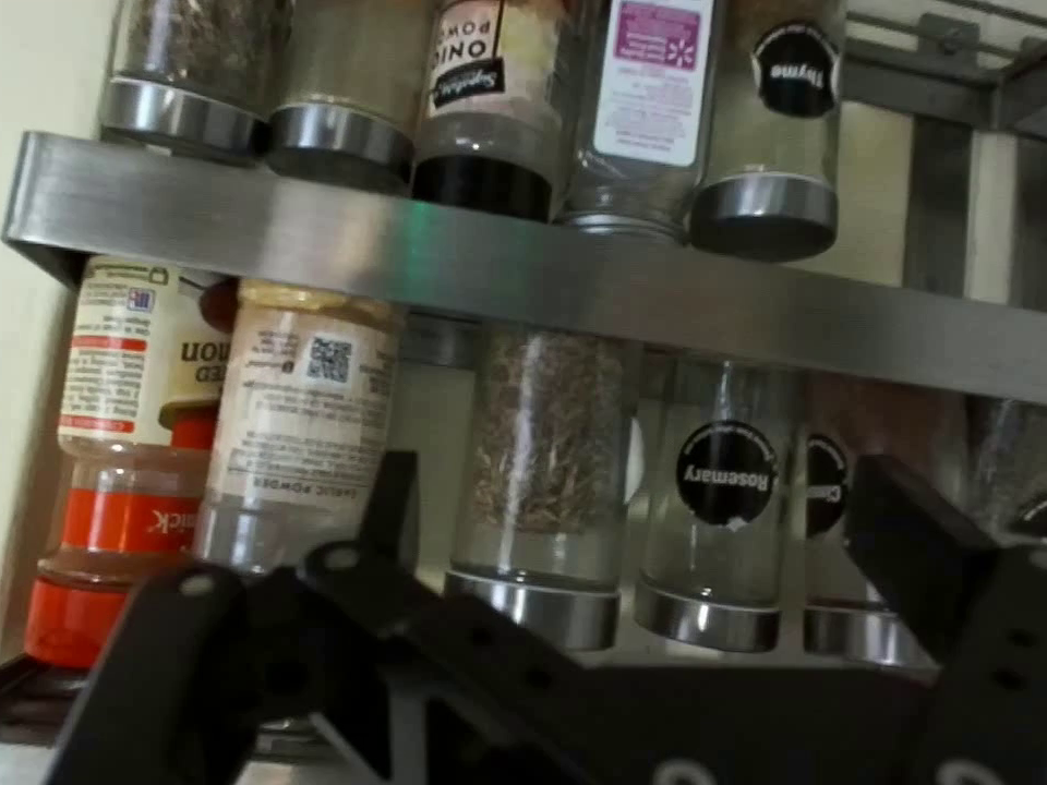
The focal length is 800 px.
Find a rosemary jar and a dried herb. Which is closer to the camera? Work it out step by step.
Rosemary jar: at (184, 99), depth ≈ 22.4 cm
Dried herb: at (548, 415), depth ≈ 19.5 cm
Comparison: 19.5 < 22.4
Closer: dried herb
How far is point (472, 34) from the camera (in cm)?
23.6
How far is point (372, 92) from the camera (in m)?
0.236
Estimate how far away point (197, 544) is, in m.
0.196
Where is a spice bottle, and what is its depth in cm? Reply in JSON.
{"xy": [155, 309], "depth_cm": 20.5}
